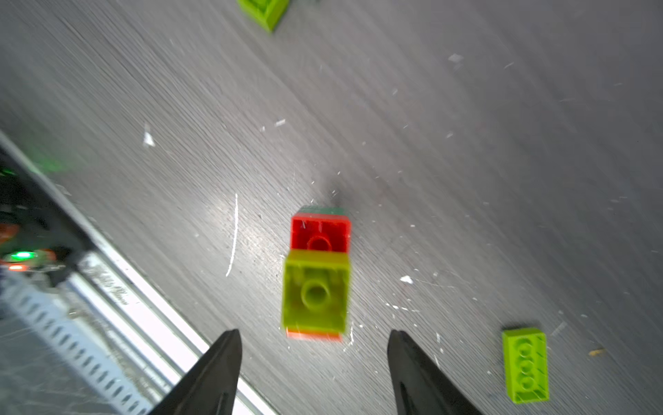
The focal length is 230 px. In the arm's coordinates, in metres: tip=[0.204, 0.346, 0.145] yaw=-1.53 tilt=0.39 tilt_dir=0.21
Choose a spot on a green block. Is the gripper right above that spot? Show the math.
Green block: at (315, 291)
Spot straight below the gripper: (324, 320)
Offset right in the picture ≈ -0.005 m
Offset up in the picture ≈ 0.012 m
Picture right, in the arm's axes = (cos(yaw), sin(yaw)) = (cos(-1.53), sin(-1.53)) = (0.041, -0.999)
Picture up, in the arm's axes = (-sin(yaw), cos(yaw)) = (0.999, 0.041)
Move = offset right · picture right + offset up · picture up = -0.005 · (0.041, -0.999) + 0.012 · (0.999, 0.041) = (0.012, 0.005) m
New position = tip + move = (0.204, 0.346) + (0.012, 0.005) = (0.216, 0.351) m
Distance to move = √(0.012² + 0.005²) = 0.013 m
Lined up (within 0.02 m)? 0.013 < 0.02, so yes
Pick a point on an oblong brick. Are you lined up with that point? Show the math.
Oblong brick: at (525, 365)
Spot straight below the gripper: (324, 320)
Offset right in the picture ≈ 0.185 m
Offset up in the picture ≈ -0.095 m
Picture right, in the arm's axes = (cos(yaw), sin(yaw)) = (cos(-1.53), sin(-1.53)) = (0.041, -0.999)
Picture up, in the arm's axes = (-sin(yaw), cos(yaw)) = (0.999, 0.041)
Move = offset right · picture right + offset up · picture up = 0.185 · (0.041, -0.999) + (-0.095) · (0.999, 0.041) = (-0.087, -0.189) m
New position = tip + move = (0.204, 0.346) + (-0.087, -0.189) = (0.117, 0.157) m
Distance to move = √((-0.087)² + (-0.189)²) = 0.208 m
Lined up (within 0.02 m)? 0.208 ≥ 0.02, so no
